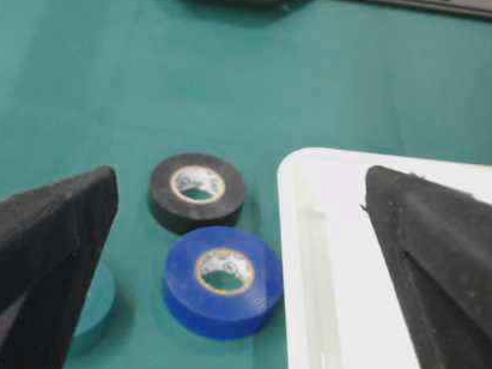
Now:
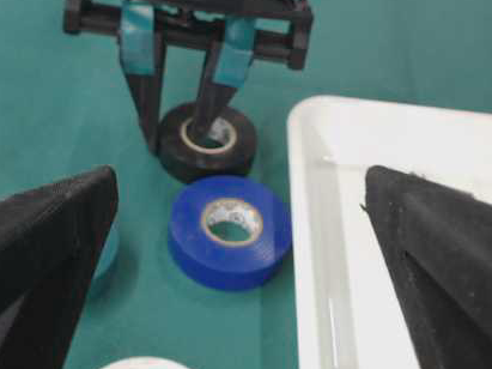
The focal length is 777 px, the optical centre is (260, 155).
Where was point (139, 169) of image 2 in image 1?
[134, 220]
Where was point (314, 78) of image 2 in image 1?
[303, 134]
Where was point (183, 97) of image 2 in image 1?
[174, 151]
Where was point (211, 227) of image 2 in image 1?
[204, 276]
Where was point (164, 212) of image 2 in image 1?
[158, 262]
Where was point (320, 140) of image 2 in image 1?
[309, 191]
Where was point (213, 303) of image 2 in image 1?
[206, 351]
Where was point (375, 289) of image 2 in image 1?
[364, 336]
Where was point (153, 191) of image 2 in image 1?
[148, 241]
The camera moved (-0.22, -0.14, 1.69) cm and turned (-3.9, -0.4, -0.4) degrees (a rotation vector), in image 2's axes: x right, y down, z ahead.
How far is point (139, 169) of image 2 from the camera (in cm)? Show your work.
In image 1: (134, 220)
Lens distortion: small
Without the rotation = (134, 220) rotated by (3.9, 0.4, 0.4) degrees = (140, 166)
Shift in y = 166 − 169 = -3 px, too small to triangulate
Depth by eye ≈ 48.4 cm
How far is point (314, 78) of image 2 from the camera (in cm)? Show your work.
In image 1: (303, 134)
Lens distortion: small
Without the rotation = (303, 134) rotated by (3.9, 0.4, 0.4) degrees = (309, 81)
Shift in x = 309 − 314 = -5 px, too small to triangulate
Depth by eye ≈ 58.0 cm
